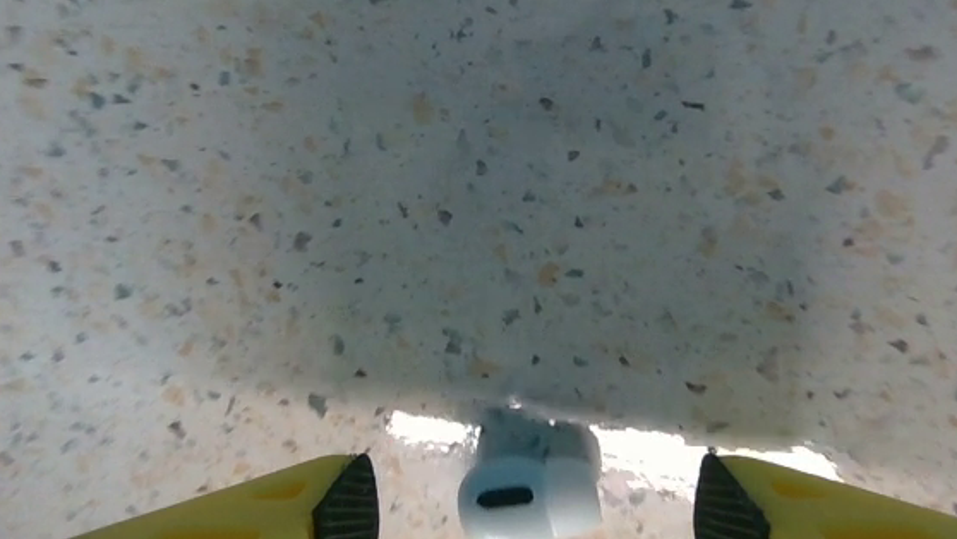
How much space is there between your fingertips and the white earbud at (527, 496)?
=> About 1.4 centimeters.
